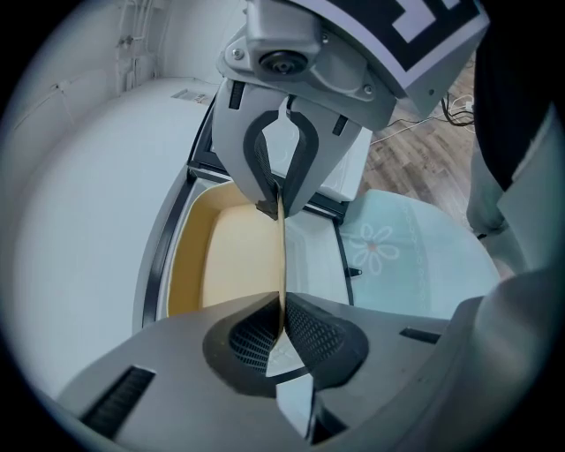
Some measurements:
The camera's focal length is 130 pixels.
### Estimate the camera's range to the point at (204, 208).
Roughly 19.1 cm.

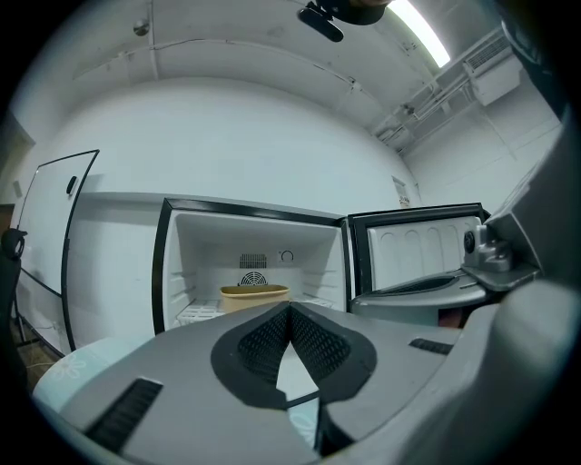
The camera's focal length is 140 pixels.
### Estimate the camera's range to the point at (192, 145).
Roughly 75.1 cm.

